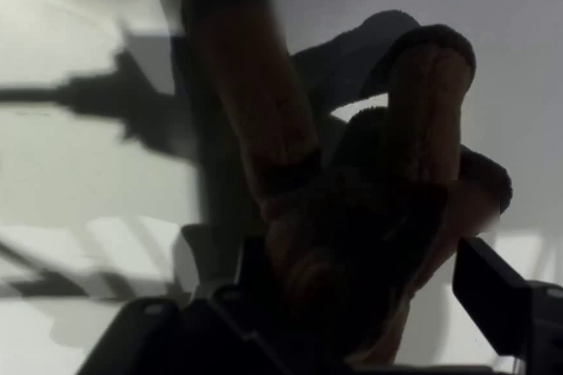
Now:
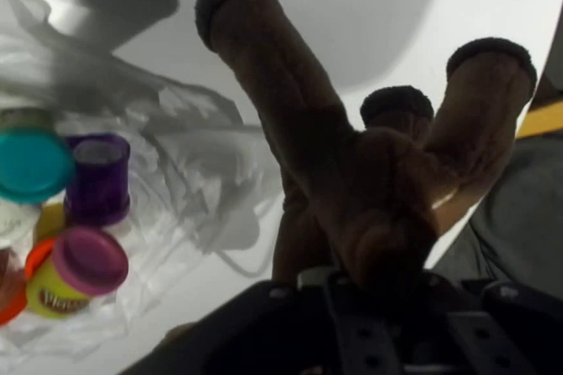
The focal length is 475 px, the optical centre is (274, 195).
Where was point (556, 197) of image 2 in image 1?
out of view
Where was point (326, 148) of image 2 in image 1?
moved
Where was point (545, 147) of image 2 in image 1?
out of view
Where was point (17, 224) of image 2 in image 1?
out of view
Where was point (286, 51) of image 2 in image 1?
moved
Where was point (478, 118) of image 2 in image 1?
moved
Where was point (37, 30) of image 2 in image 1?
out of view
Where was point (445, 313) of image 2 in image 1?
on the gripper
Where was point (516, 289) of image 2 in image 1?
on the gripper
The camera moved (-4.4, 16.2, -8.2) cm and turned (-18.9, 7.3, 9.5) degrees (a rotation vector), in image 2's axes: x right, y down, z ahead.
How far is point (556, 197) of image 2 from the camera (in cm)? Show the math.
Same point in image 1: out of view, so can't triangulate
Estimated depth ≈ 115.4 cm
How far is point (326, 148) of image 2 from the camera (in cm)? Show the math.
Same point in image 1: it moved, so can't triangulate
Estimated depth ≈ 14.1 cm
